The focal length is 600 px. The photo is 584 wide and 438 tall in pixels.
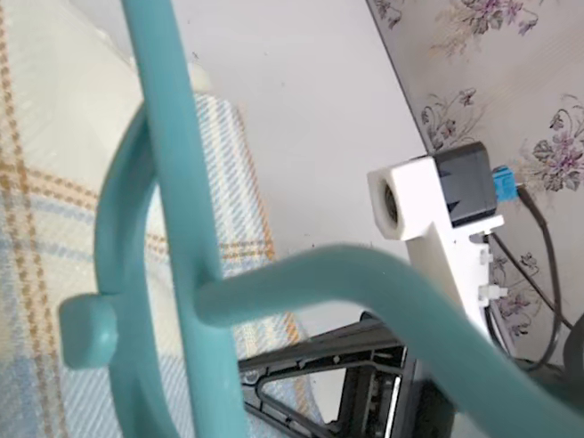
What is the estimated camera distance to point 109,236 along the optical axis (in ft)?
0.317

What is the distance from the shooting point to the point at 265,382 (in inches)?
10.35

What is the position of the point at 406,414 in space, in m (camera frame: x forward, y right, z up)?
(0.255, 0.048, -0.080)

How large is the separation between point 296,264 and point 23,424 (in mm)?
103

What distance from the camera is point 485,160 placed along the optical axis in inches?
10.68

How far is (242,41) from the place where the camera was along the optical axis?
653mm

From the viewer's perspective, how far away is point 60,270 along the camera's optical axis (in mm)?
160

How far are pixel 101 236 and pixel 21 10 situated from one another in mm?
107

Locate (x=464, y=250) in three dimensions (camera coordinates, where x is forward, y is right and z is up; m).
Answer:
(0.270, 0.075, -0.014)

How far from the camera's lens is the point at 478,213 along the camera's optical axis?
27.0 cm

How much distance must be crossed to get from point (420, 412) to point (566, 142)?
58.2 centimetres

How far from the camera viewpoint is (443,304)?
0.255 ft

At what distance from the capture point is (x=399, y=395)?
0.253 meters

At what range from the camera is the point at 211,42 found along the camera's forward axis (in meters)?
0.626

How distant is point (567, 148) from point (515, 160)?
0.208 ft

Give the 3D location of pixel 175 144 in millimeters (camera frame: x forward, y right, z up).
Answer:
(84, -16, 9)

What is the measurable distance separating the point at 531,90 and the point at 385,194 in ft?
1.869

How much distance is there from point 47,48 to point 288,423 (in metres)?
0.178
